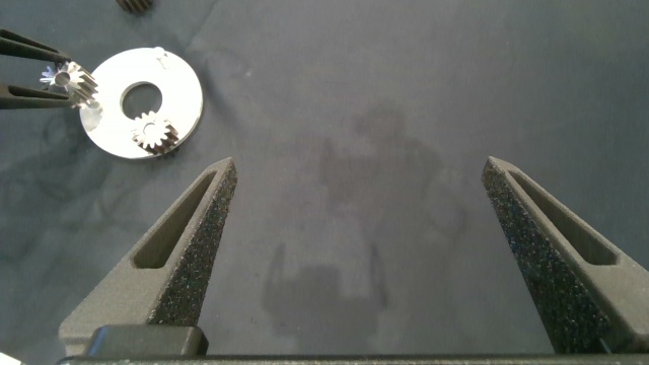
Operator: Suppose you tipped the photo onto its side so its top edge faced right. Which of the white disc located at (140, 66) or the gear located at (154, 133) would sit nearer the left edge?
Robot: The gear.
Operator: Moving your eyes downward from the top of the picture, which do you hit first: the gear located at (154, 133) or the white disc located at (140, 66)?
Robot: The white disc.
